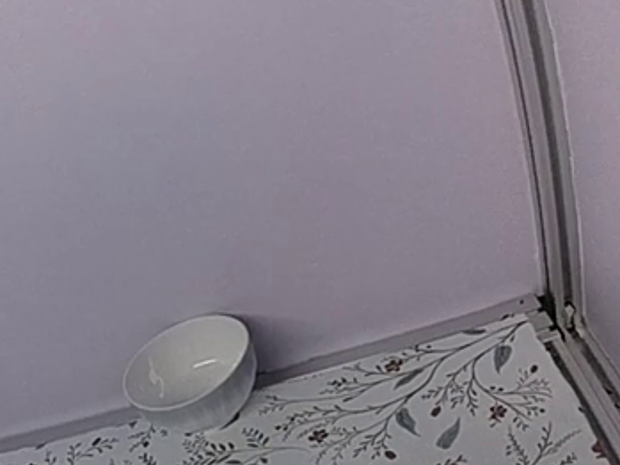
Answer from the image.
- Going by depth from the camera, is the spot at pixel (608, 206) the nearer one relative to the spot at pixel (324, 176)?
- Yes.
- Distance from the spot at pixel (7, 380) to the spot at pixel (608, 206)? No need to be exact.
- Around 0.58 m.
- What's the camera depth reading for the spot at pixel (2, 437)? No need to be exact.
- Around 0.58 m.
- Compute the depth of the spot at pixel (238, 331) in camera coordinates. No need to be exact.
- Around 0.52 m.
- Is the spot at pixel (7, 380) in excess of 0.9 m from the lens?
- No.
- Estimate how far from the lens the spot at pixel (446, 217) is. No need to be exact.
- Around 0.52 m.
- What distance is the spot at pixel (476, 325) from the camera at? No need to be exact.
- Around 0.52 m.
